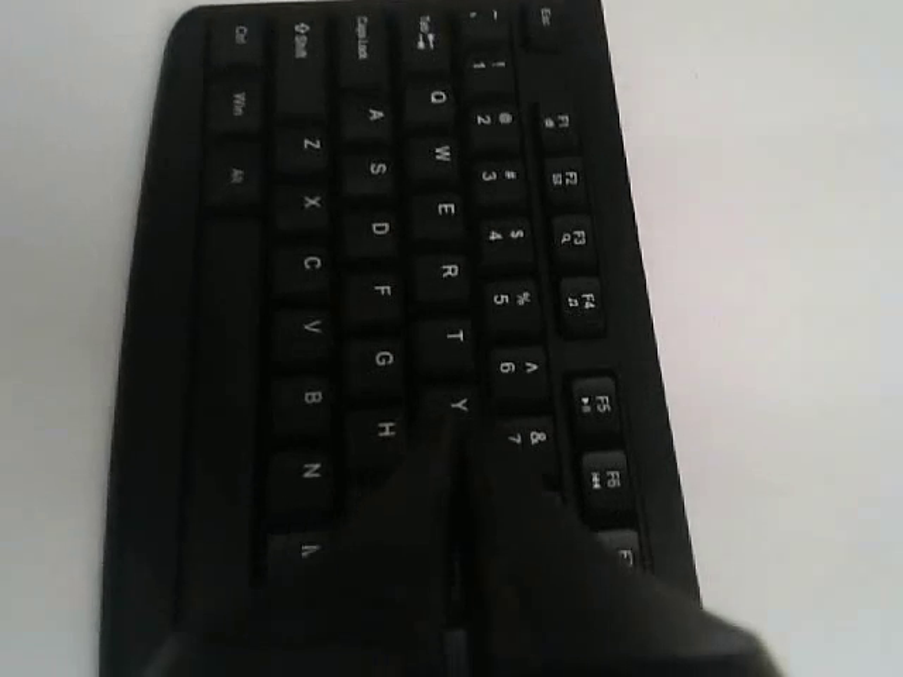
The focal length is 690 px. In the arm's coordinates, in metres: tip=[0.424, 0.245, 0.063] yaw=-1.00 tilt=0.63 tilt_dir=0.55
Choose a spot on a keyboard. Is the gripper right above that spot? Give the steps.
Keyboard: pixel (387, 243)
Spot straight below the gripper: (447, 505)
Error right in the picture ≈ -0.017 m
Error up in the picture ≈ 0.070 m
Picture right, in the arm's axes = (cos(yaw), sin(yaw)) = (cos(-1.00), sin(-1.00)) = (0.540, -0.841)
Picture up, in the arm's axes = (-sin(yaw), cos(yaw)) = (0.841, 0.540)
Move = error right × picture right + error up × picture up = -0.017 × (0.540, -0.841) + 0.070 × (0.841, 0.540) = (0.050, 0.052) m
New position = tip + move = (0.424, 0.245) + (0.050, 0.052) = (0.474, 0.297) m
Length of the move = √(0.050² + 0.052²) = 0.072 m
Lined up (within 0.02 m)? 0.072 ≥ 0.02, so no
